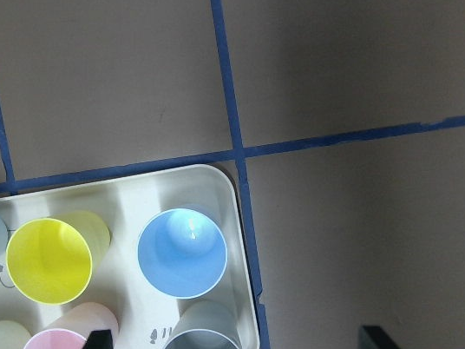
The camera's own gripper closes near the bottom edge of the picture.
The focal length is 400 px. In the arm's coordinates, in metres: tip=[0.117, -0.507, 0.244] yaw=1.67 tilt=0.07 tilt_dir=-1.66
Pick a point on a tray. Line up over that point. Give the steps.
Tray: pixel (127, 201)
Spot straight below the gripper: (232, 224)
Gap right in the image ≈ -0.107 m
Gap up in the image ≈ 0.024 m
Image right, in the arm's axes = (cos(yaw), sin(yaw)) = (cos(1.67), sin(1.67)) = (-0.099, 0.995)
Image up, in the arm's axes = (-sin(yaw), cos(yaw)) = (-0.995, -0.099)
Move = gap right × image right + gap up × image up = -0.107 × (-0.099, 0.995) + 0.024 × (-0.995, -0.099) = (-0.013, -0.109) m
Goal = tip + move = (0.117, -0.507) + (-0.013, -0.109) = (0.104, -0.616) m
Distance to move = √((-0.013)² + (-0.109)²) = 0.110 m
Lined up to begin with (within 0.02 m)? 0.110 ≥ 0.02, so no
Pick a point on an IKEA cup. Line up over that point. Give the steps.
IKEA cup: pixel (54, 252)
Spot straight below the gripper: (232, 224)
Gap right in the image ≈ -0.175 m
Gap up in the image ≈ -0.023 m
Image right, in the arm's axes = (cos(yaw), sin(yaw)) = (cos(1.67), sin(1.67)) = (-0.099, 0.995)
Image up, in the arm's axes = (-sin(yaw), cos(yaw)) = (-0.995, -0.099)
Move = gap right × image right + gap up × image up = -0.175 × (-0.099, 0.995) + (-0.023) × (-0.995, -0.099) = (0.040, -0.172) m
Goal = tip + move = (0.117, -0.507) + (0.040, -0.172) = (0.157, -0.679) m
Distance to move = √(0.040² + (-0.172)²) = 0.177 m
Lined up to begin with (within 0.02 m)? 0.177 ≥ 0.02, so no
